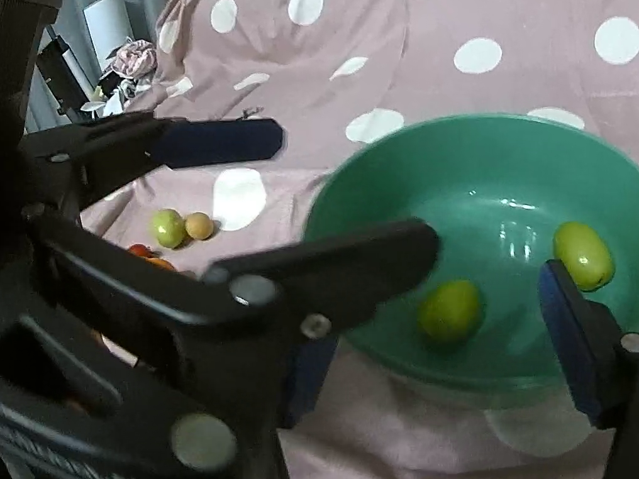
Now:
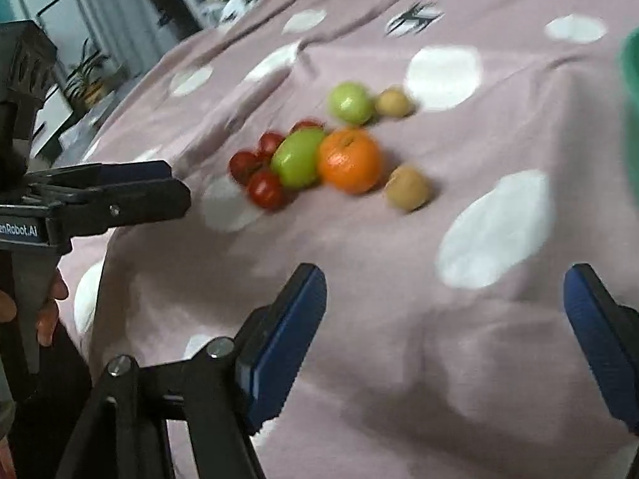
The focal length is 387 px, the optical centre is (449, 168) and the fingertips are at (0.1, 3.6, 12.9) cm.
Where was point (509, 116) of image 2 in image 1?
[272, 240]
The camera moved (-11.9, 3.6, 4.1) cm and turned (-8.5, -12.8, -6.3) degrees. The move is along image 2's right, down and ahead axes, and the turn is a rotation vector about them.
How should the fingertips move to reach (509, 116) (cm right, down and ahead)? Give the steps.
Same point in image 1: (272, 240)
Lens distortion: too large to triangulate
Depth by eye ~ 26.8 cm
Right of the camera = (x - centre x) * depth / focal length = (509 - 449) * 26.8 / 387 = 4.2 cm
Down from the camera = (y - centre y) * depth / focal length = (116 - 168) * 26.8 / 387 = -3.6 cm
Offset = (right, down, depth) - fingertips = (4.2, -3.6, 26.8) - (0.1, 3.6, 12.9) = (4.1, -7.2, 13.9) cm
Between the fingers? no
